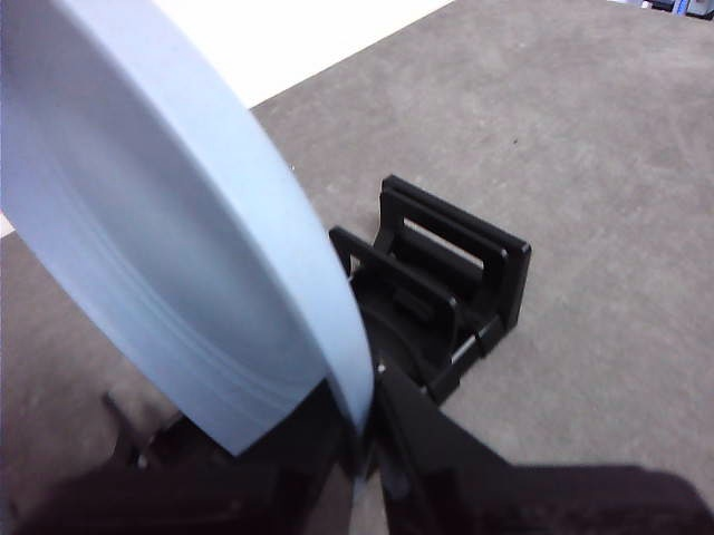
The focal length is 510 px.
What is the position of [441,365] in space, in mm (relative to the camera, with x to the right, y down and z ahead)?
(48, 61, 318)

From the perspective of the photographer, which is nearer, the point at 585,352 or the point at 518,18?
the point at 585,352

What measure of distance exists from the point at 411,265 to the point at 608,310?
14.5 centimetres

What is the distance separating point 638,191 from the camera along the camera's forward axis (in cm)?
44.9

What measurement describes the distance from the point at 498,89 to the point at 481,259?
1.138 ft

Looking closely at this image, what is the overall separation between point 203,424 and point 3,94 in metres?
0.12

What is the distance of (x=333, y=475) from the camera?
0.09 meters

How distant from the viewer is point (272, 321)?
5.34 inches

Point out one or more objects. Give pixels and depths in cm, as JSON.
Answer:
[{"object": "blue plate", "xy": [146, 223], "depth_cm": 14.1}]

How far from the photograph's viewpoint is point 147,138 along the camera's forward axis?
112mm

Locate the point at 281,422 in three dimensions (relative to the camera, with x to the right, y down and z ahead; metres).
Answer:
(-0.015, 0.028, 0.093)

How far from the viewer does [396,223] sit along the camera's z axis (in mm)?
386

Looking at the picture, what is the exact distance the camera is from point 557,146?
506 millimetres

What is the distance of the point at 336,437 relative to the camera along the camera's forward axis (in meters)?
0.09

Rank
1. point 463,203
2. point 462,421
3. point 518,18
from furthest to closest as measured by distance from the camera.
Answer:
point 518,18, point 463,203, point 462,421

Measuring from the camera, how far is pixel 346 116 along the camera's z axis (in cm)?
58.9

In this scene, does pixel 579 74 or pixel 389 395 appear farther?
pixel 579 74

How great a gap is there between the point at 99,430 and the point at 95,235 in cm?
23.8
